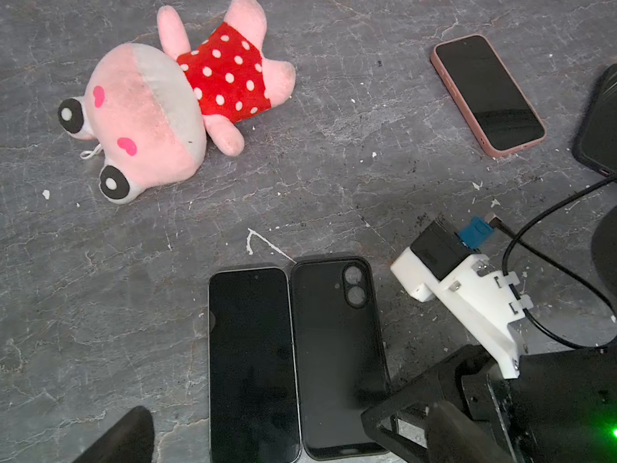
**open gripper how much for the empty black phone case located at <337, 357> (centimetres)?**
7.7 centimetres wide.

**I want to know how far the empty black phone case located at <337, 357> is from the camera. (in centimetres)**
Estimated at 26.7 centimetres.

